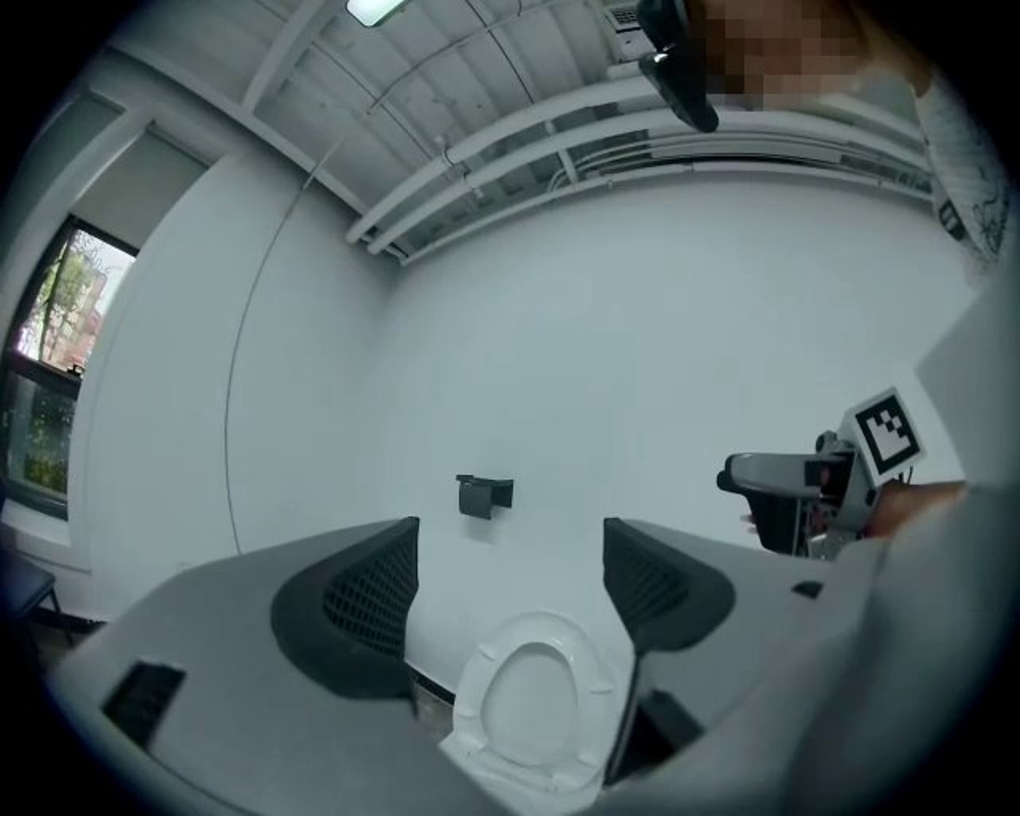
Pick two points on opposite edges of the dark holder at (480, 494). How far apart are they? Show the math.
Real size ≈ 18.1 cm
Edge pixels: (459, 497), (512, 497)
Size in pixels = 512 - 459 = 53 px
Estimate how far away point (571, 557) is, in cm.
65.6
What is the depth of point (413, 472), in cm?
105.1
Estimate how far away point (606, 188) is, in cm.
101.8
